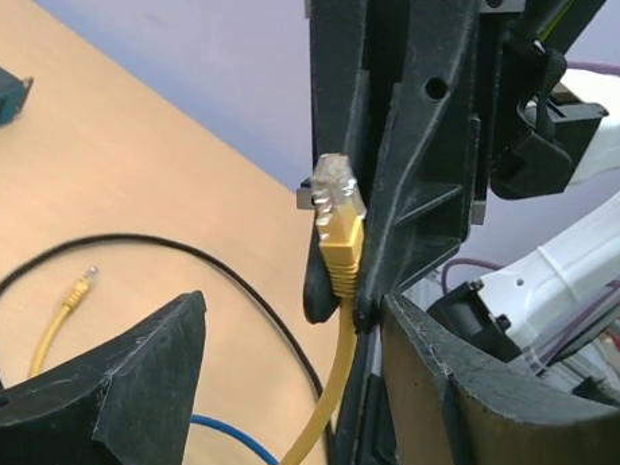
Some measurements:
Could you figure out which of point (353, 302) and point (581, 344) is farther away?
Point (581, 344).
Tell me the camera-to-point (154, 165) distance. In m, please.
0.616 m.
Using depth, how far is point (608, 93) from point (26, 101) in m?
0.541 m.
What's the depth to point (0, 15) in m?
0.656 m.
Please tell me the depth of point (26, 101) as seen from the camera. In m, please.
0.558 m.
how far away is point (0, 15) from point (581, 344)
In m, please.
0.925 m.
